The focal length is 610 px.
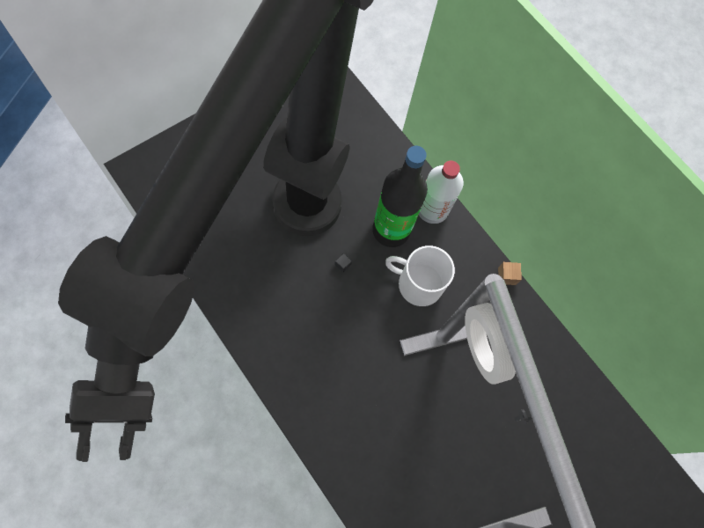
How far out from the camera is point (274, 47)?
2.202ft

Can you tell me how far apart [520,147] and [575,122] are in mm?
235

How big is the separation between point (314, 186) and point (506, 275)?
16.44 inches

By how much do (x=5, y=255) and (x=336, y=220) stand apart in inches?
55.87

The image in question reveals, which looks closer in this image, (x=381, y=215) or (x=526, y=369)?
(x=526, y=369)

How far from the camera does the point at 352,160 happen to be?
126.0 centimetres

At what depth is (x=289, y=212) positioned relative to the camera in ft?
3.852

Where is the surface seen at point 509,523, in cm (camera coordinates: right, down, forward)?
(25.9, 42.8, 100.7)

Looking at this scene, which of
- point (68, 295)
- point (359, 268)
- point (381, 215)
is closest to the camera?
point (68, 295)

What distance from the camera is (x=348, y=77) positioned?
52.20 inches

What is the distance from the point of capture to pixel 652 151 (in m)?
1.219

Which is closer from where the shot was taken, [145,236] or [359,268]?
[145,236]

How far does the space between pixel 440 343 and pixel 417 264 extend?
16.2 cm

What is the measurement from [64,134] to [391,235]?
1.606 m

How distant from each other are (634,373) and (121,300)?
4.988 ft

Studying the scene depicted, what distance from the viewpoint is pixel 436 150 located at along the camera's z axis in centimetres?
198.0

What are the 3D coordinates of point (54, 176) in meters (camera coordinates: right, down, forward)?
(-1.056, -0.310, 2.161)

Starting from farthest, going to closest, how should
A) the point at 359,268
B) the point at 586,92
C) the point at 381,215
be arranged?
the point at 586,92, the point at 359,268, the point at 381,215

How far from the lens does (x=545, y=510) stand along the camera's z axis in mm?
1048

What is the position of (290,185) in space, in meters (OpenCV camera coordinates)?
(-0.108, -0.139, 1.074)

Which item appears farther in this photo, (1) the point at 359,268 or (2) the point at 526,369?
(1) the point at 359,268

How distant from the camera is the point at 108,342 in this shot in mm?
691

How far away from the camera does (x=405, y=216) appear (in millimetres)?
1061
